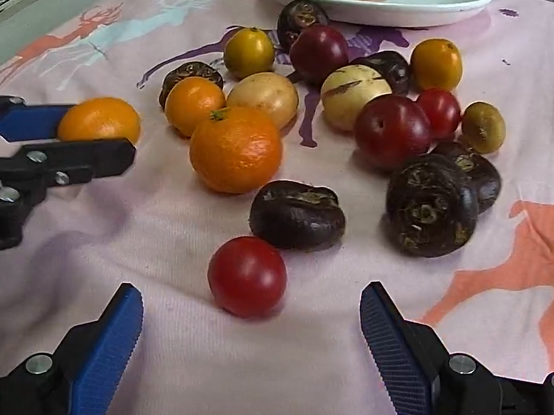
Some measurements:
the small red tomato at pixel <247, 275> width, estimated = 1.1 inches.
